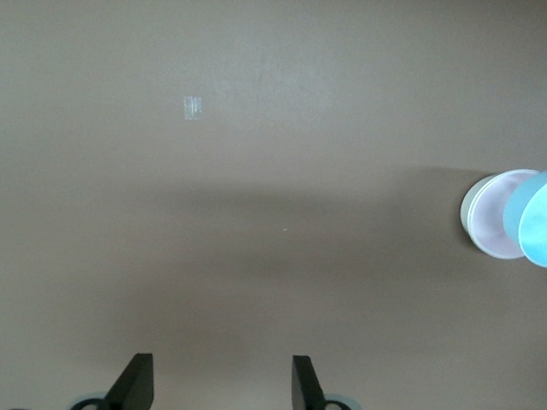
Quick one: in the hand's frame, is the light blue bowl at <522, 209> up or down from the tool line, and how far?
6.5 cm up

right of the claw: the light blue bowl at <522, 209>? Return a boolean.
True

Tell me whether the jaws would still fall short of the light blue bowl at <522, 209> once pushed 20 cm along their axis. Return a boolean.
True

